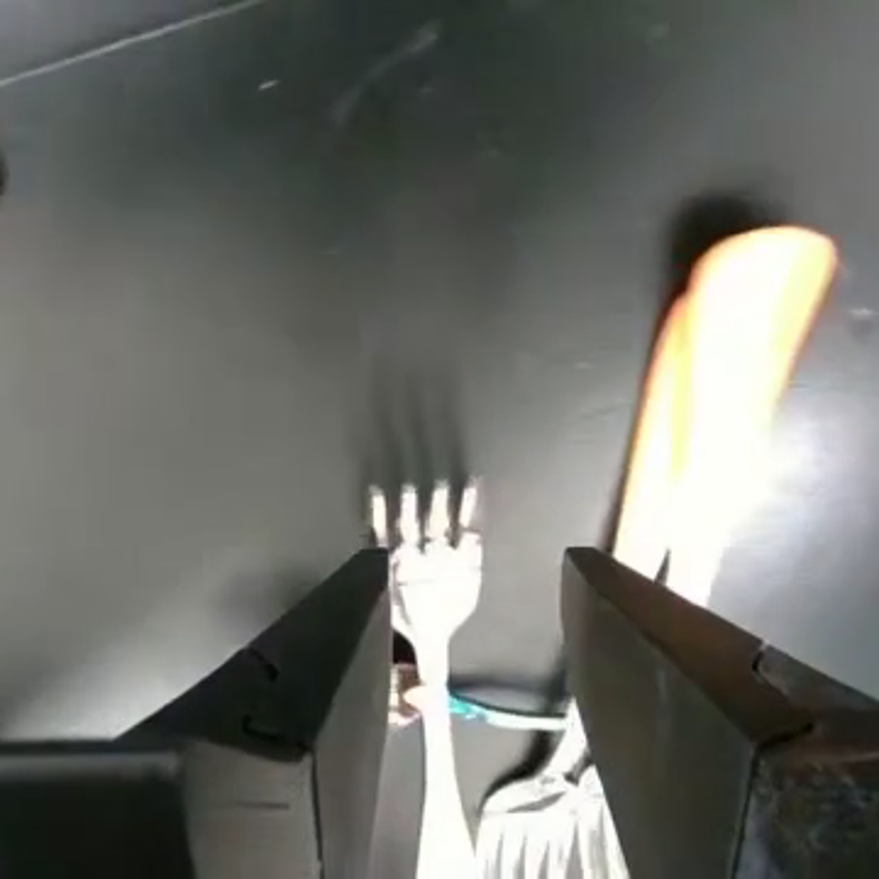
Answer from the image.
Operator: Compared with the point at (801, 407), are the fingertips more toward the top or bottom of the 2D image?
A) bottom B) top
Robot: A) bottom
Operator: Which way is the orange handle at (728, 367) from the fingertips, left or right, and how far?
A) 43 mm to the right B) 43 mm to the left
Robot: A) 43 mm to the right
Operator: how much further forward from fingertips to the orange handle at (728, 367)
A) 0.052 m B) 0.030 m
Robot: B) 0.030 m
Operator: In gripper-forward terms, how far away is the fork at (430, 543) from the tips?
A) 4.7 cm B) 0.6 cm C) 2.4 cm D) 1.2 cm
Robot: A) 4.7 cm
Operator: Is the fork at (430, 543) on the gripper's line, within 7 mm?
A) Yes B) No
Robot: B) No
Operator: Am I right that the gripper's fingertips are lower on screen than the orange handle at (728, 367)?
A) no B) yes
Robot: B) yes
